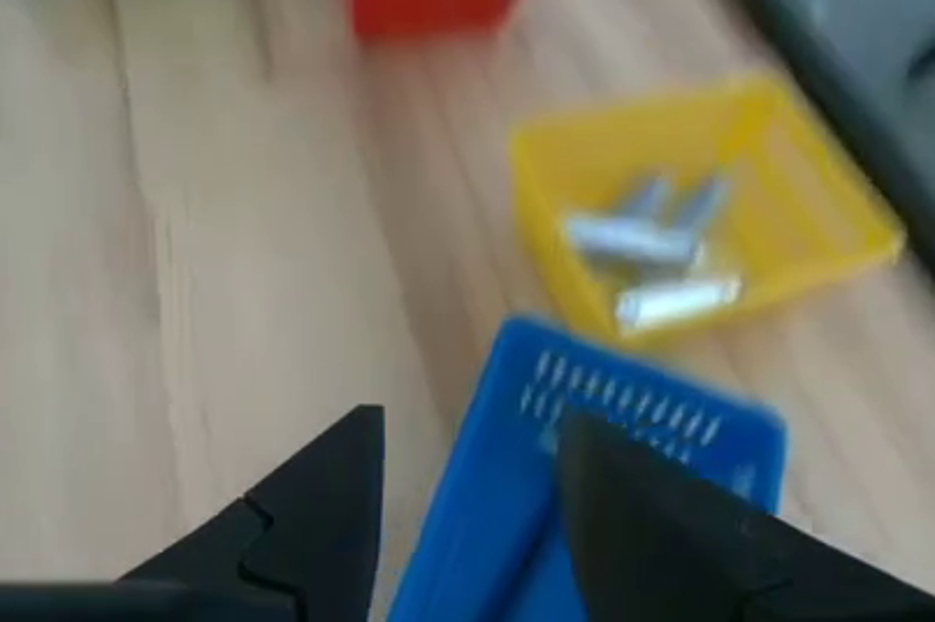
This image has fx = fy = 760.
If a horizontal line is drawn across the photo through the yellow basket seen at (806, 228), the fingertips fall below it.
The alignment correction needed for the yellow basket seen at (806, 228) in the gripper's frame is 18 cm to the right and 4 cm down.
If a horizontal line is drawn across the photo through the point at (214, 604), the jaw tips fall above it.
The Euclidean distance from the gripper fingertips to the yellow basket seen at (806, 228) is 32 cm.
